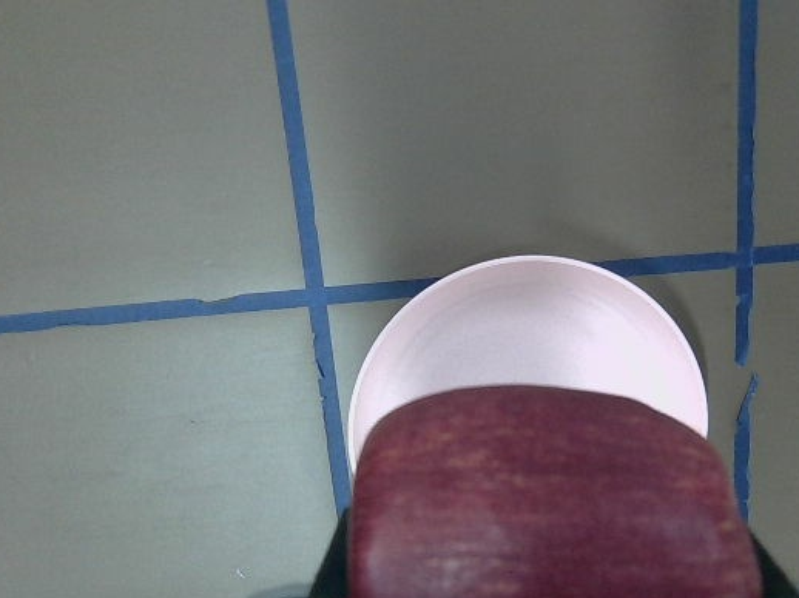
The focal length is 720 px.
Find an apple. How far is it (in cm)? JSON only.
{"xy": [556, 571], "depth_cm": 11.6}
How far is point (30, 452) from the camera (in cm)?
40.3
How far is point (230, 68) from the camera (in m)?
0.36
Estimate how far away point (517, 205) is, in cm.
39.0
